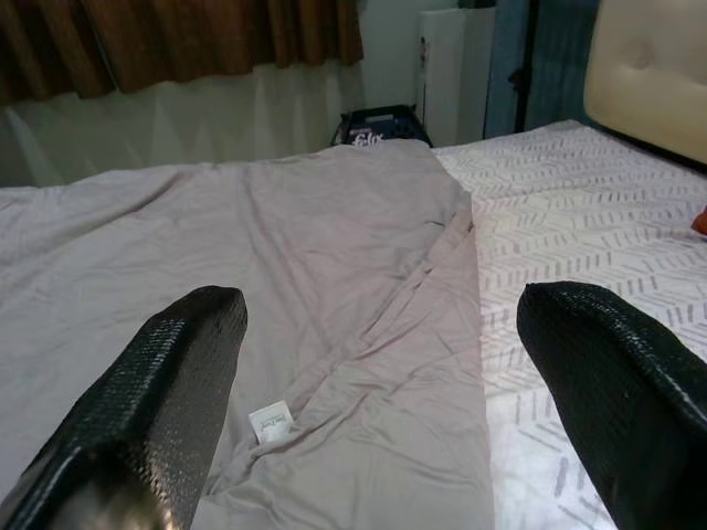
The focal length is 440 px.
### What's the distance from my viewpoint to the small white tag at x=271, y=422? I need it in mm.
404

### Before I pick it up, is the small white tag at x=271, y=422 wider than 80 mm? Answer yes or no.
no

